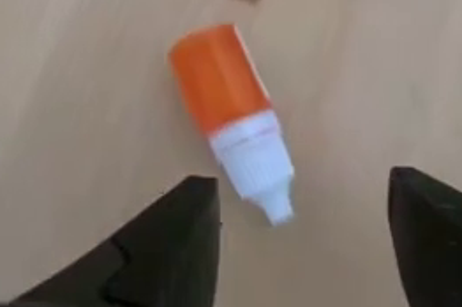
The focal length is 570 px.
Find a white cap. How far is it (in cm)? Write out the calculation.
Location: (245, 143)
Opposite edges: (233, 186), (290, 157)
Span in the image = sqrt((290 - 233)**2 + (186 - 157)**2) = 64 px
Real span ~ 1.6 cm
Depth = focal length * real span / span in the image = 570 * 1.6 / 64 = 14.2 cm
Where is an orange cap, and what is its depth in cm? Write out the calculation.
Location: (216, 71)
Opposite edges: (197, 32), (235, 120)
Span in the image = sqrt((235 - 197)**2 + (120 - 32)**2) = 96 px
Real span ~ 2.4 cm
Depth = focal length * real span / span in the image = 570 * 2.4 / 96 = 14.2 cm
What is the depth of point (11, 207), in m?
0.15
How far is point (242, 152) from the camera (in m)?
0.14
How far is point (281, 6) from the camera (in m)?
0.16
